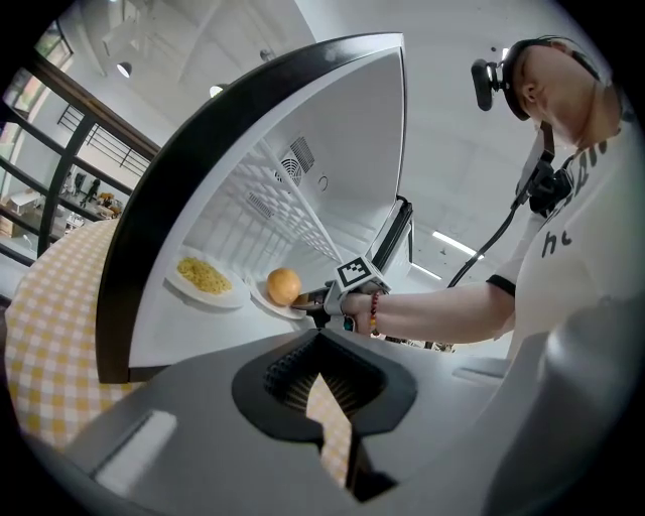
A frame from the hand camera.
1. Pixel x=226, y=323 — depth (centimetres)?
about 15.7 cm
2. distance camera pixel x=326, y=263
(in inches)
about 16.3 in
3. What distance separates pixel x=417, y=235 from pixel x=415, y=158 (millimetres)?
about 2666 mm
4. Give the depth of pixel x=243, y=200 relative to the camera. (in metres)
about 0.270 m
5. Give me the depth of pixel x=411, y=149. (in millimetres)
about 2275 mm
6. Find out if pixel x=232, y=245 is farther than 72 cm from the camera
no
